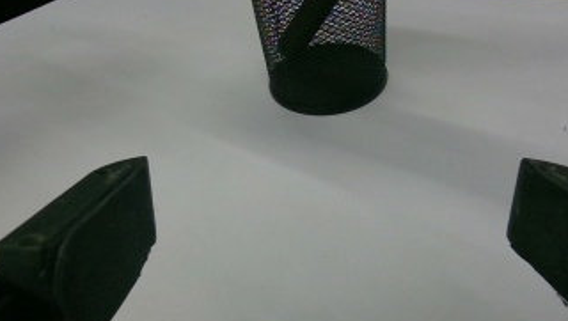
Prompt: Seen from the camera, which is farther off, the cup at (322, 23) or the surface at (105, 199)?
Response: cup at (322, 23)

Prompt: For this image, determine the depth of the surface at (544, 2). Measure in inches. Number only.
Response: 11.9

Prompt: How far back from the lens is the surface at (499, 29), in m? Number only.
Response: 0.284

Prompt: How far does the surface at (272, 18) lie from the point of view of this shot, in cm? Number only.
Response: 21.1

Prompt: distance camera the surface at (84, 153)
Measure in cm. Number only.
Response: 25.7

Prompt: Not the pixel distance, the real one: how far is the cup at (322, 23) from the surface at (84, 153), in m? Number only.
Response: 0.175

